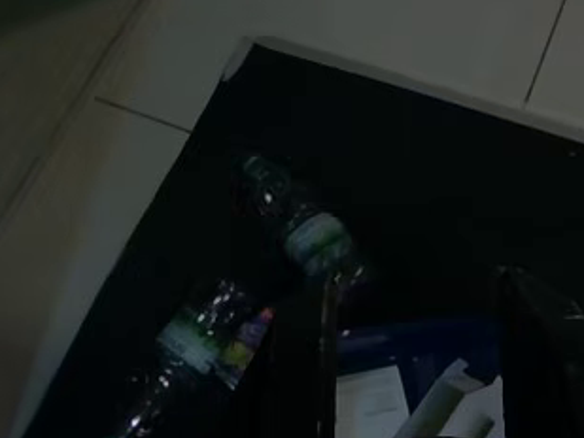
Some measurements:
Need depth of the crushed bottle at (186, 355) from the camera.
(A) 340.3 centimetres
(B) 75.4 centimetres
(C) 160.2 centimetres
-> (B) 75.4 centimetres
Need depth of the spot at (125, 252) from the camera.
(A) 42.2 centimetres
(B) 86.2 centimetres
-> (B) 86.2 centimetres
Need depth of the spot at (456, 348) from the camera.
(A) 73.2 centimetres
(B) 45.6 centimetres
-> (A) 73.2 centimetres
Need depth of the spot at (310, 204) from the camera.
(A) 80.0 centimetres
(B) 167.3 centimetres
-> (A) 80.0 centimetres
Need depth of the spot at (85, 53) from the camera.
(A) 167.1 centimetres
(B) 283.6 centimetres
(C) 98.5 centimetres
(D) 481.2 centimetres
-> (C) 98.5 centimetres
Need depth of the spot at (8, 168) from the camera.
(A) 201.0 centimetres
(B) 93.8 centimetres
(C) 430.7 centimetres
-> (B) 93.8 centimetres
